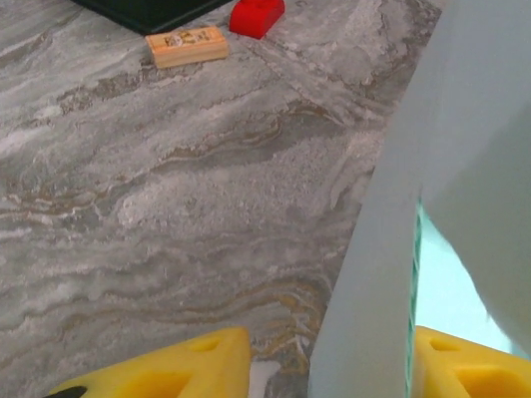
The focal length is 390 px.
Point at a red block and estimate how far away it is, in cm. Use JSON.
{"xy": [258, 11], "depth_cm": 35.5}
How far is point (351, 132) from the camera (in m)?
0.29
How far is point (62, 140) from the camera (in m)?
0.26
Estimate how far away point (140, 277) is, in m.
0.20
